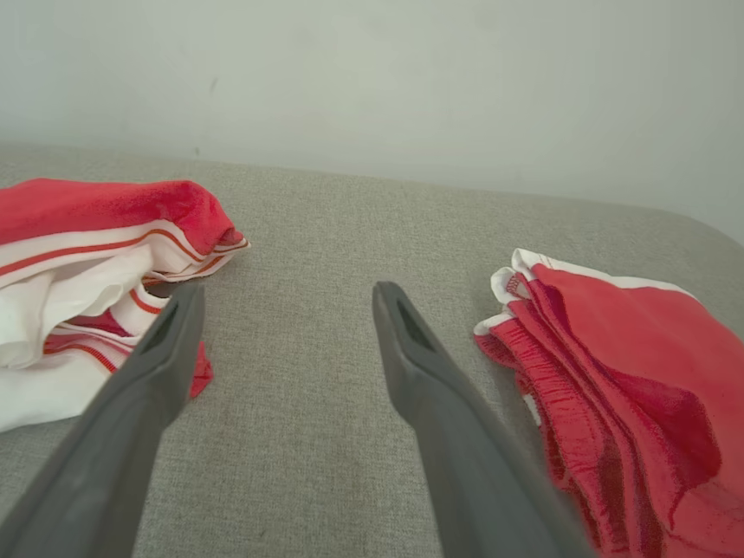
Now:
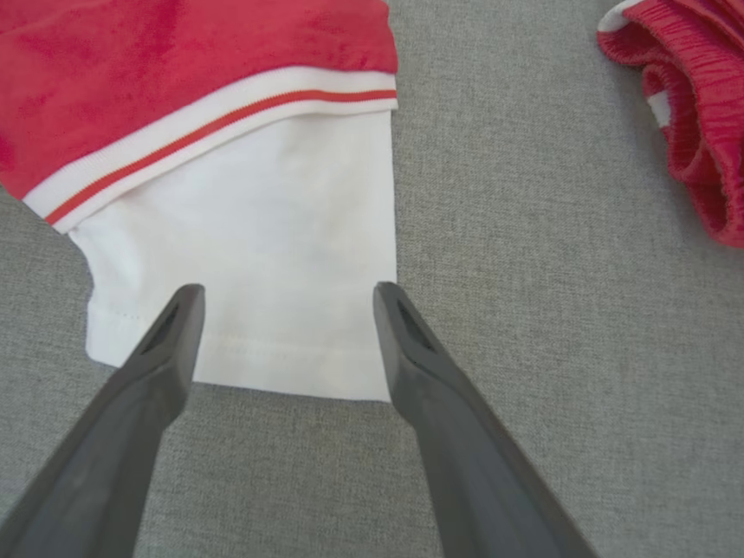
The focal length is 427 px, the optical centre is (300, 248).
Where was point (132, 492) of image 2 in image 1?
on the gripper
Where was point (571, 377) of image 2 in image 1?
out of view
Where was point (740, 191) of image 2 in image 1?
[604, 518]
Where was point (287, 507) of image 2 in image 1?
out of view
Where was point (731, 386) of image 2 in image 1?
out of view
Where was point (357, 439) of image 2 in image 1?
out of view
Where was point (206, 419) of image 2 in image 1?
out of view
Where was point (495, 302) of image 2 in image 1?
out of view
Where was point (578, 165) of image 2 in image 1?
hidden
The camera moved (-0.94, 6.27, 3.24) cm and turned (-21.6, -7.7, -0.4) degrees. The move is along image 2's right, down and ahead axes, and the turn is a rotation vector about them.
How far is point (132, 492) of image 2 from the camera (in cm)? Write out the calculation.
In image 1: it moves with the camera, so can't triangulate
Depth ≈ 6.6 cm
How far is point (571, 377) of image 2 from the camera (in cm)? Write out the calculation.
In image 1: out of view, so can't triangulate
Depth ≈ 15.0 cm
